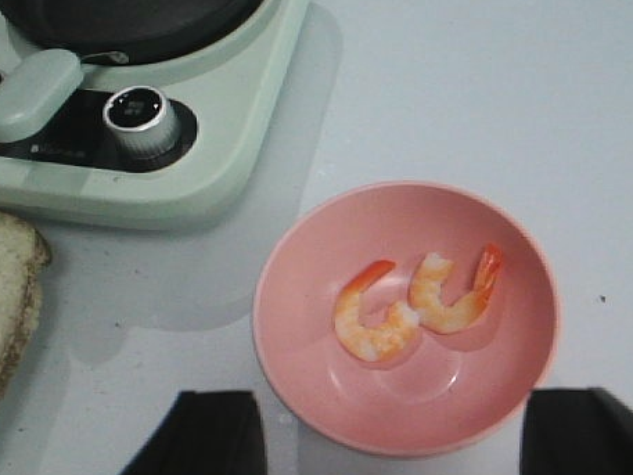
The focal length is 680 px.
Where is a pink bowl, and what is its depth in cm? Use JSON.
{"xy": [431, 400], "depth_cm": 32.6}
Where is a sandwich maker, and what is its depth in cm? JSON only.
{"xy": [111, 72], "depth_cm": 38.1}
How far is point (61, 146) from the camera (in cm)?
35.4
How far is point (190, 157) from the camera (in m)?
0.35
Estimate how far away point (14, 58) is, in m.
0.39
